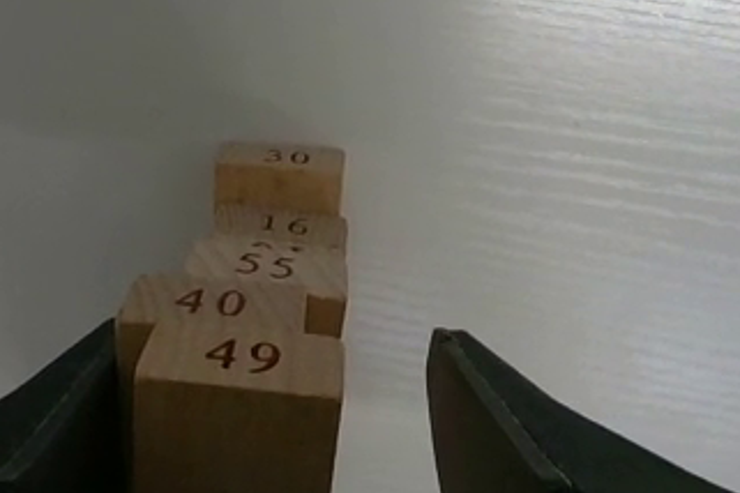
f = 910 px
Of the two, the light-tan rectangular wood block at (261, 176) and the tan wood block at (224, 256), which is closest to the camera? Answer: tan wood block
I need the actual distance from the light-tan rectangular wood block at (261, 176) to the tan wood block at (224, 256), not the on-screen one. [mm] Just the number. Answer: 33
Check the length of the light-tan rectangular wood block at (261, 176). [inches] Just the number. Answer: 1.0
